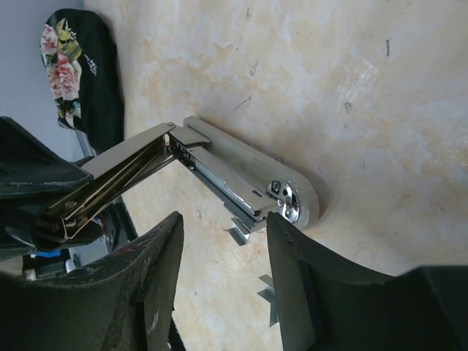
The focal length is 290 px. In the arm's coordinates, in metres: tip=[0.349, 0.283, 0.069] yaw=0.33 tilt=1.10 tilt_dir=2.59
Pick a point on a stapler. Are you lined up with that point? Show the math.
Stapler: pixel (254, 186)
Where the gripper would land, going straight down: (251, 212)
Gap right in the image ≈ -0.013 m
Gap up in the image ≈ 0.013 m
Image right, in the arm's axes = (cos(yaw), sin(yaw)) = (cos(0.33), sin(0.33)) = (0.946, 0.324)
Image up, in the arm's axes = (-sin(yaw), cos(yaw)) = (-0.324, 0.946)
Move = gap right · image right + gap up · image up = -0.013 · (0.946, 0.324) + 0.013 · (-0.324, 0.946) = (-0.017, 0.008) m
Goal = tip + move = (0.349, 0.283) + (-0.017, 0.008) = (0.332, 0.291) m
Length of the move = √((-0.017)² + 0.008²) = 0.019 m
Lined up (within 0.02 m)? 0.019 < 0.02, so yes
